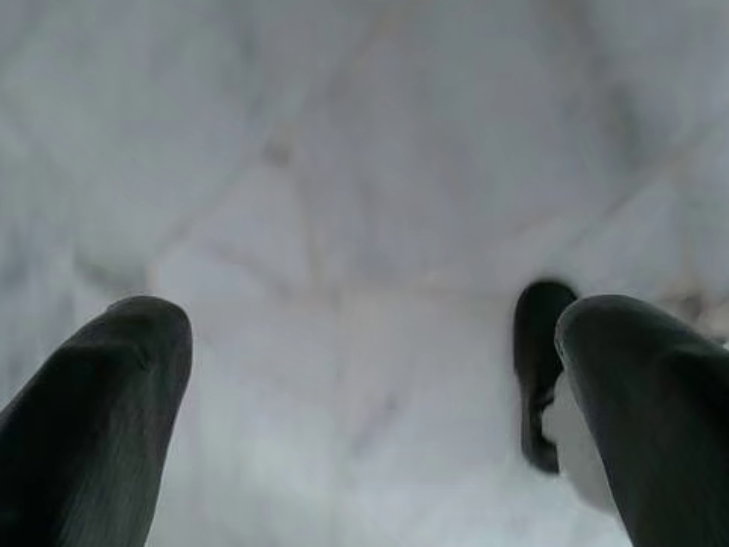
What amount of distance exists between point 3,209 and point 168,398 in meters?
0.853

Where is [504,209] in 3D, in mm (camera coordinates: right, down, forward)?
(143, -65, 639)

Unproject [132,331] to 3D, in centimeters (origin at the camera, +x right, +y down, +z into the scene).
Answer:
(-3.2, 0.8, 8.3)

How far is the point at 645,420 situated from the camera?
7.8cm

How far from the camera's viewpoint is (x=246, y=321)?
687mm

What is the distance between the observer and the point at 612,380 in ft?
0.288

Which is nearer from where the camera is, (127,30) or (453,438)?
(453,438)

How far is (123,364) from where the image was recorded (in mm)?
74

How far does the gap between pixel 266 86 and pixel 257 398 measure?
35.6 cm

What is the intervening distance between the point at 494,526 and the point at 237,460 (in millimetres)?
290

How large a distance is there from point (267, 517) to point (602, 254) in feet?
1.512

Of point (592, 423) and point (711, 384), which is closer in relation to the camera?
point (711, 384)

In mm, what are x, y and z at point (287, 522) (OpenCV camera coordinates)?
(-87, 280, 688)

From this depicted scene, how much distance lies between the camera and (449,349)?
641 millimetres

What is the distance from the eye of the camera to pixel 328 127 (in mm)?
679

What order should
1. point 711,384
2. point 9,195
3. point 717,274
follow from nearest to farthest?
point 711,384 < point 717,274 < point 9,195

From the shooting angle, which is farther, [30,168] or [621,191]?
[30,168]

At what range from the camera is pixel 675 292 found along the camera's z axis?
61.5 centimetres

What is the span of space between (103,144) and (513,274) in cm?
53.9

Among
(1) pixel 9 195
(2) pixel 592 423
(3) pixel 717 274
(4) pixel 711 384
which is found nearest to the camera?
(4) pixel 711 384

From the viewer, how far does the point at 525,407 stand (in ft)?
2.075

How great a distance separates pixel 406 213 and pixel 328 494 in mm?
320

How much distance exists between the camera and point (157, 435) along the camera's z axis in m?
0.085
